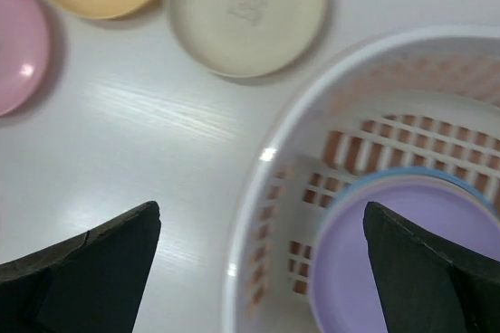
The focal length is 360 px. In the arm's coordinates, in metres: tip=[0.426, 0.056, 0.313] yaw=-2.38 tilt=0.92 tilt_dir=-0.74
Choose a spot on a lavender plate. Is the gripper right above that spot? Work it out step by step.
Lavender plate: at (345, 268)
Spot straight below the gripper: (292, 190)
Gap right in the image ≈ 0.058 m
Gap up in the image ≈ -0.079 m
Image right, in the arm's axes = (cos(yaw), sin(yaw)) = (cos(-2.38), sin(-2.38)) = (-0.724, -0.690)
Image up, in the arm's axes = (-sin(yaw), cos(yaw)) = (0.690, -0.724)
Move = gap right × image right + gap up × image up = 0.058 × (-0.724, -0.690) + (-0.079) × (0.690, -0.724) = (-0.097, 0.017) m
New position = tip + move = (0.426, 0.056) + (-0.097, 0.017) = (0.329, 0.073) m
Length of the move = √((-0.097)² + 0.017²) = 0.098 m
Lined up (within 0.02 m)? 0.098 ≥ 0.02, so no
